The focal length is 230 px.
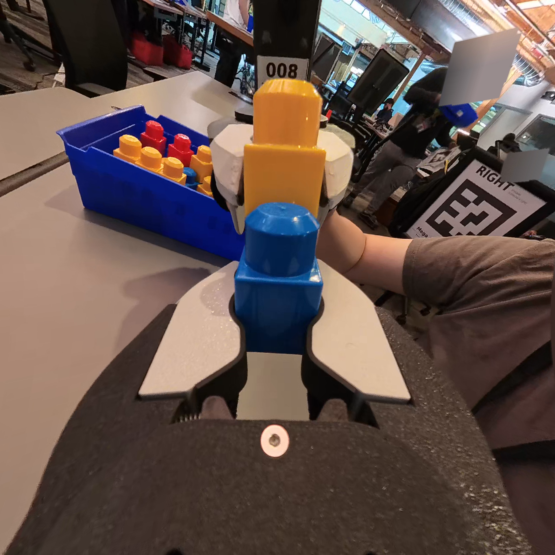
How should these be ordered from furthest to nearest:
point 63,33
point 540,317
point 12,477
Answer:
1. point 63,33
2. point 540,317
3. point 12,477

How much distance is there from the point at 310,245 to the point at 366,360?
0.133 ft

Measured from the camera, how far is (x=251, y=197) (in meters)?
0.099

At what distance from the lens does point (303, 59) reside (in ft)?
0.569

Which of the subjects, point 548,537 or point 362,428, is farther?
point 548,537

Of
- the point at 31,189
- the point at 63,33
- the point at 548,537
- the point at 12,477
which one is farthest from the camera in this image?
the point at 63,33

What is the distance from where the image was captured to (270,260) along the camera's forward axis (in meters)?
0.079

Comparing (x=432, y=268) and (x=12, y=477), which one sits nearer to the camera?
(x=12, y=477)

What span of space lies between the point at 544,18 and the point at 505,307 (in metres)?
7.036

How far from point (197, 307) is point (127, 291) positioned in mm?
245

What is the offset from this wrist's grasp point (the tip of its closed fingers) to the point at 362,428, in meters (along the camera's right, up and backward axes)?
(0.020, -0.041, 0.093)

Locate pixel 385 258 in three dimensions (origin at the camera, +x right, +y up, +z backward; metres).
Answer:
(0.194, 0.034, -0.419)

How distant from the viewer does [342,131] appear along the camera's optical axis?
0.171m

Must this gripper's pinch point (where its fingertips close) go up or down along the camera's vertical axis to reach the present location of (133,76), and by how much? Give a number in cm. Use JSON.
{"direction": "up", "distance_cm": 247.8}

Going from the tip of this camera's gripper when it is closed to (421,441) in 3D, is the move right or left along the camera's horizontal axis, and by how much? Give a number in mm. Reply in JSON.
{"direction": "right", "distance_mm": 34}

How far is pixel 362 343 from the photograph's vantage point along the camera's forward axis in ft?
0.255

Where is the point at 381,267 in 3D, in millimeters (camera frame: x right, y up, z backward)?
(189, 18, -422)

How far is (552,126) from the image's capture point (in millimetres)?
4500

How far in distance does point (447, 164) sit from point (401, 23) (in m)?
5.219

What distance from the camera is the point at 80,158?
0.283 m

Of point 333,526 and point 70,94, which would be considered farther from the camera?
point 70,94

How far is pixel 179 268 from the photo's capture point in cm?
34.2

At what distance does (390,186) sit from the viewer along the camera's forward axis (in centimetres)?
246.7

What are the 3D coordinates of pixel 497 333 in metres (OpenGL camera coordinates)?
(0.291, -0.074, -0.308)

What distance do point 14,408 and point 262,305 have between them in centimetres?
24.0

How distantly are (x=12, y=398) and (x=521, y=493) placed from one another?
480 mm

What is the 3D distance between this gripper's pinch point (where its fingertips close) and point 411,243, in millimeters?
356
